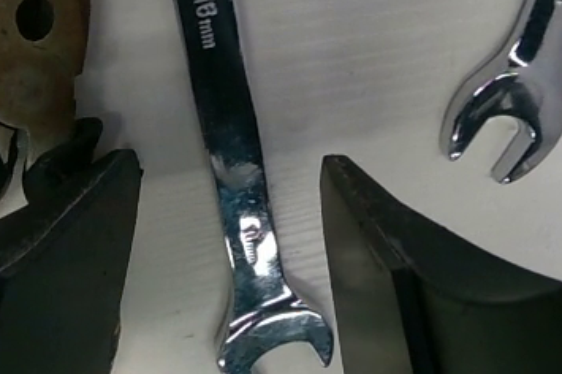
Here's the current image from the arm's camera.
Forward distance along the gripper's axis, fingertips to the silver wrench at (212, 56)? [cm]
1.4 centimeters.
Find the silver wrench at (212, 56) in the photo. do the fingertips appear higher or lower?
Lower.
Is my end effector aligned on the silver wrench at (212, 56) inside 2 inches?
Yes.
